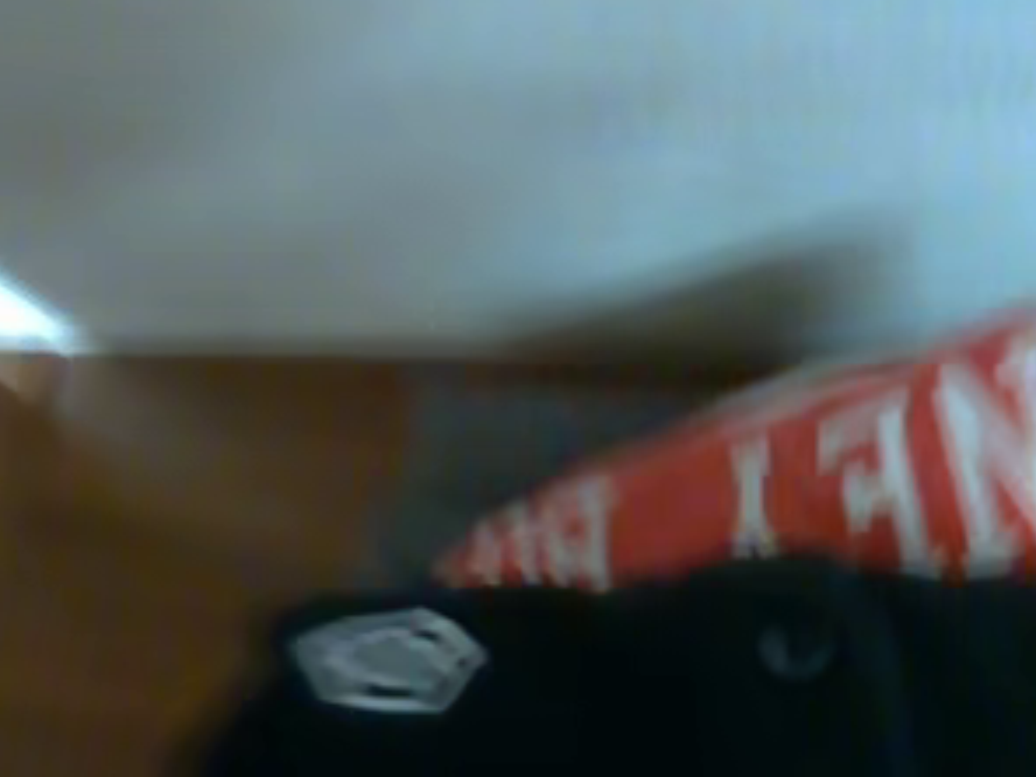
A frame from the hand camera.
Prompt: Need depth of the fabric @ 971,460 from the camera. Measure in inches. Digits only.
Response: 8

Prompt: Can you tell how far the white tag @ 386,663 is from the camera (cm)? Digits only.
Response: 19

